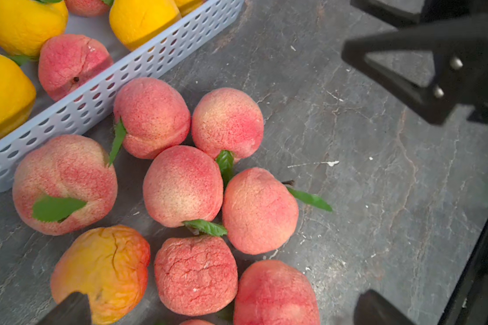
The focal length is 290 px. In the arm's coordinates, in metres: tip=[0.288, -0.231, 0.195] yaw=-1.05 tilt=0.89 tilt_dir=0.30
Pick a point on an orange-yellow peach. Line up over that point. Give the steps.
Orange-yellow peach: at (100, 271)
Where the gripper would land: (174, 282)
Error right in the image ≈ -0.052 m
Error up in the image ≈ 0.007 m
Image right, in the arm's axes = (cos(yaw), sin(yaw)) = (cos(-1.05), sin(-1.05)) = (0.498, -0.867)
Image up, in the arm's axes = (-sin(yaw), cos(yaw)) = (0.867, 0.498)
Move = error right × image right + error up × image up = -0.052 × (0.498, -0.867) + 0.007 × (0.867, 0.498) = (-0.020, 0.049) m
New position = tip + move = (0.288, -0.231) + (-0.020, 0.049) = (0.268, -0.182) m
Length of the move = √((-0.020)² + 0.049²) = 0.053 m
Lined up before the move (within 0.02 m)? 0.053 ≥ 0.02, so no
